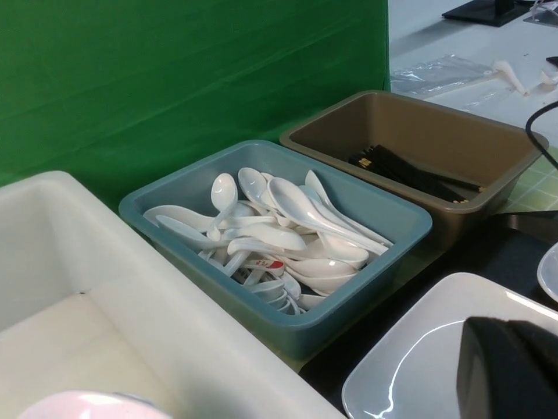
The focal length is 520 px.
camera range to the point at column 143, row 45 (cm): 60.0
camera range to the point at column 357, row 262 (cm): 52.7
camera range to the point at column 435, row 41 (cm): 126.9
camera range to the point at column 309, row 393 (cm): 32.4
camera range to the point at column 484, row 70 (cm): 109.3
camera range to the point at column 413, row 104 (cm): 78.3
